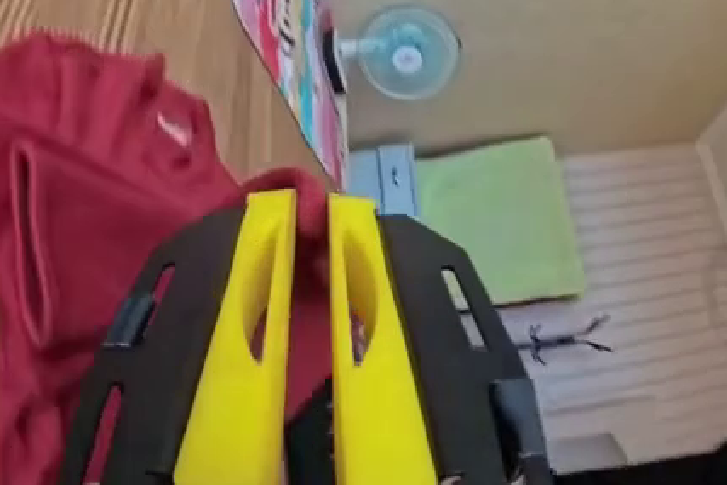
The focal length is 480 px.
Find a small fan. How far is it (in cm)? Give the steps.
Position in the image: (411, 55)
Edge pixels: (371, 20), (446, 85)
Size in the image = sqrt((446 - 371)**2 + (85 - 20)**2) = 99 px
Real size ~ 37.3 cm
Depth = focal length * real size / size in the image = 480 * 37.3 / 99 = 180.8 cm
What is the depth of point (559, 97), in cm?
258.0
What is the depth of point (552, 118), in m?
2.785
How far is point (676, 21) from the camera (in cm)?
191.6
